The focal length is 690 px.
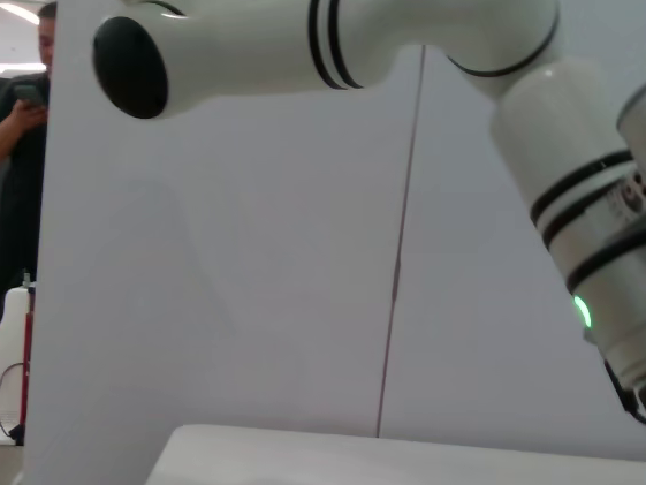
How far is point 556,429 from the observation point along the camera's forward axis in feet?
2.525

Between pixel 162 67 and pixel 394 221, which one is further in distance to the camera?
pixel 394 221

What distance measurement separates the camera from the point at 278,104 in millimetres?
730

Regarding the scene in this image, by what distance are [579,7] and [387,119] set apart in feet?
0.778

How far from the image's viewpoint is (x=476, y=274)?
756 mm

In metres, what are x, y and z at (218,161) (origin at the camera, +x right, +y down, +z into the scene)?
(-0.109, -0.084, 0.730)

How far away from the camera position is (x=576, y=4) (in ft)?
2.446

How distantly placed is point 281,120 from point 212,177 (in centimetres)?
9.4

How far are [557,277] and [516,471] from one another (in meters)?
0.214

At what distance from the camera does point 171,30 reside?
424 millimetres

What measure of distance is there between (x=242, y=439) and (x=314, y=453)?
75 mm

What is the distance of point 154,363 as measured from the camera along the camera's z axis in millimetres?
736

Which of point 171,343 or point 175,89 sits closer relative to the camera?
point 175,89

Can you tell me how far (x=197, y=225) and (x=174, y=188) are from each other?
0.045 m

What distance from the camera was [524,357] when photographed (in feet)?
2.508

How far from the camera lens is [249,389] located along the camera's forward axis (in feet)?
2.434

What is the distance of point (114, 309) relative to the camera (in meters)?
0.731

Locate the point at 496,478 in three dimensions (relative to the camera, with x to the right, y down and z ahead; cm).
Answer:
(16.5, 22.4, 66.1)

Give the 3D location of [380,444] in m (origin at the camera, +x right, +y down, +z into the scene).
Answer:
(0.060, 0.209, 0.720)

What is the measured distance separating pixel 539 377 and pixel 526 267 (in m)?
0.122
